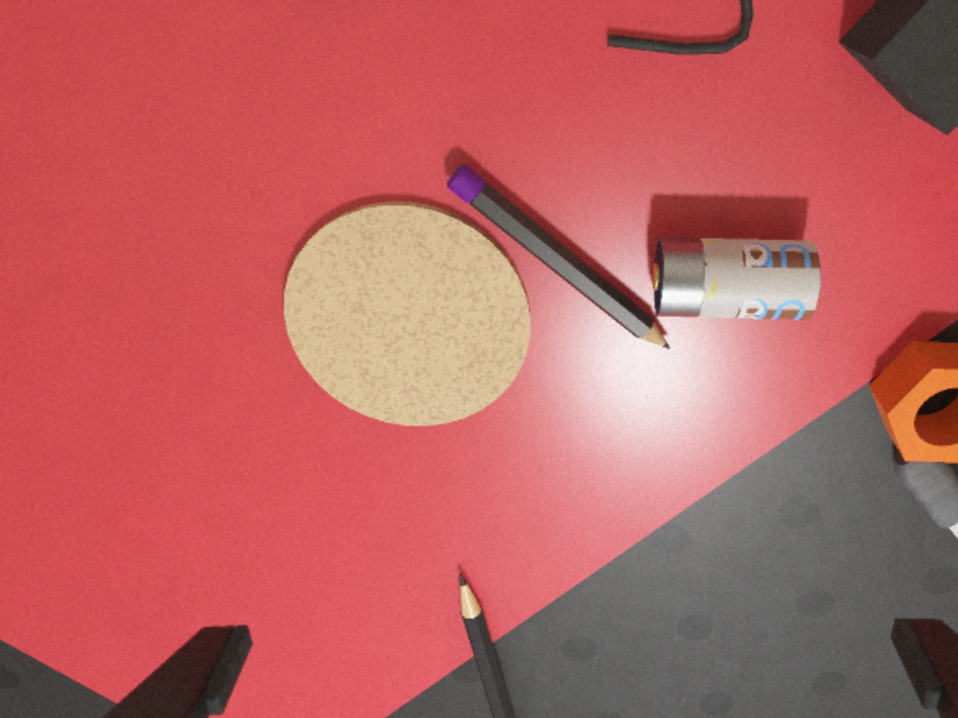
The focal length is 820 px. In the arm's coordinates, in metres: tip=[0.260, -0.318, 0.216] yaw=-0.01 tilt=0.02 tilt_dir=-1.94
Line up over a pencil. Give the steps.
Pencil: pixel (554, 255)
Spot straight below the gripper: (570, 239)
Error right in the image ~ -0.006 m
Error up in the image ~ -0.002 m
Image right, in the arm's axes = (cos(yaw), sin(yaw)) = (cos(-0.01), sin(-0.01)) = (1.000, -0.010)
Image up, in the arm's axes = (-sin(yaw), cos(yaw)) = (0.010, 1.000)
Move = error right * image right + error up * image up = -0.006 * (1.000, -0.010) + (-0.002) * (0.010, 1.000) = (-0.006, -0.002) m
New position = tip + move = (0.260, -0.318) + (-0.006, -0.002) = (0.254, -0.320) m
Distance to move = sqrt((-0.006)**2 + (-0.002)**2) = 0.006 m
Lined up to begin with (within 0.02 m)? 0.006 < 0.02, so yes
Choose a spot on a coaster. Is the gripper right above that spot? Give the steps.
Coaster: pixel (407, 314)
Spot straight below the gripper: (570, 239)
Error right in the image ~ -0.058 m
Error up in the image ~ -0.026 m
Image right, in the arm's axes = (cos(yaw), sin(yaw)) = (cos(-0.01), sin(-0.01)) = (1.000, -0.010)
Image up, in the arm's axes = (-sin(yaw), cos(yaw)) = (0.010, 1.000)
Move = error right * image right + error up * image up = -0.058 * (1.000, -0.010) + (-0.026) * (0.010, 1.000) = (-0.058, -0.025) m
New position = tip + move = (0.260, -0.318) + (-0.058, -0.025) = (0.202, -0.343) m
Distance to move = sqrt((-0.058)**2 + (-0.025)**2) = 0.063 m
Lined up (within 0.02 m)? 0.063 >= 0.02, so no
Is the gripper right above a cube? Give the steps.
Cube: pixel (942, 44)
Spot straight below the gripper: (570, 239)
Error right in the image ~ 0.098 m
Error up in the image ~ 0.065 m
Image right, in the arm's axes = (cos(yaw), sin(yaw)) = (cos(-0.01), sin(-0.01)) = (1.000, -0.010)
Image up, in the arm's axes = (-sin(yaw), cos(yaw)) = (0.010, 1.000)
Move = error right * image right + error up * image up = 0.098 * (1.000, -0.010) + 0.065 * (0.010, 1.000) = (0.099, 0.064) m
New position = tip + move = (0.260, -0.318) + (0.099, 0.064) = (0.359, -0.254) m
Distance to move = sqrt(0.099**2 + 0.064**2) = 0.118 m
Lined up (within 0.02 m)? 0.118 >= 0.02, so no
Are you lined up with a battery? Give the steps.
Battery: pixel (736, 278)
Spot straight below the gripper: (570, 239)
Error right in the image ~ 0.052 m
Error up in the image ~ -0.004 m
Image right, in the arm's axes = (cos(yaw), sin(yaw)) = (cos(-0.01), sin(-0.01)) = (1.000, -0.010)
Image up, in the arm's axes = (-sin(yaw), cos(yaw)) = (0.010, 1.000)
Move = error right * image right + error up * image up = 0.052 * (1.000, -0.010) + (-0.004) * (0.010, 1.000) = (0.052, -0.005) m
New position = tip + move = (0.260, -0.318) + (0.052, -0.005) = (0.312, -0.323) m
Distance to move = sqrt(0.052**2 + (-0.005)**2) = 0.052 m
Lined up (within 0.02 m)? 0.052 >= 0.02, so no
